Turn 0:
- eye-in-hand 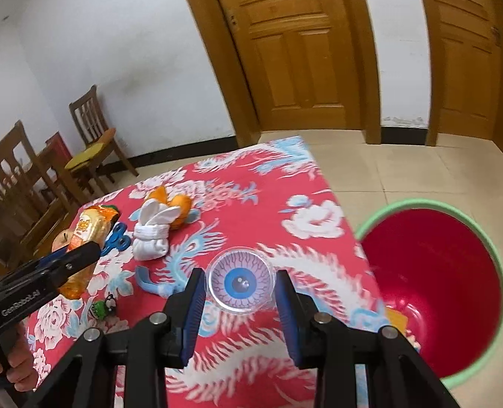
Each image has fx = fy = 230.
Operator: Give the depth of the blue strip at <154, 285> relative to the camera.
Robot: The camera is 8.9 in from the blue strip at <154, 285>.
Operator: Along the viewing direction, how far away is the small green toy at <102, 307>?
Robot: The small green toy at <102, 307> sits about 8.7 in away.
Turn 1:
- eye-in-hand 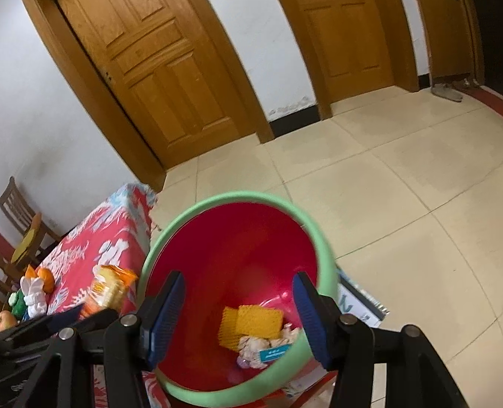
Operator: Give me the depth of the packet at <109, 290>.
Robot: 5.9 in from the camera.
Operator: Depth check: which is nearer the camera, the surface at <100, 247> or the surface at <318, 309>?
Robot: The surface at <318, 309>, by the look of it.
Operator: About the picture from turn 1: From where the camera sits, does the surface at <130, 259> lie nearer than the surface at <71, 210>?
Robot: yes
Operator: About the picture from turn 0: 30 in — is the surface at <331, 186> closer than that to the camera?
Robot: no
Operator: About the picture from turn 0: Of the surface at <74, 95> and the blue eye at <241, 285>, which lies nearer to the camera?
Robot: Looks like the blue eye at <241, 285>.
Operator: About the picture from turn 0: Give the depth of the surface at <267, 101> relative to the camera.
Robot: About 62.5 in.
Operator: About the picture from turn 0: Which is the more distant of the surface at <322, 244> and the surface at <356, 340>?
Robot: The surface at <322, 244> sits farther back.
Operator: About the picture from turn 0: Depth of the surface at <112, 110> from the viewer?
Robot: 62.4 in from the camera.
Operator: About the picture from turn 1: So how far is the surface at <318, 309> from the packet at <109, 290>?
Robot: 6.3 in or so.
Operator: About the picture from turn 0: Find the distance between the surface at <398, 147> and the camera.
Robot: The depth is 48.1 in.
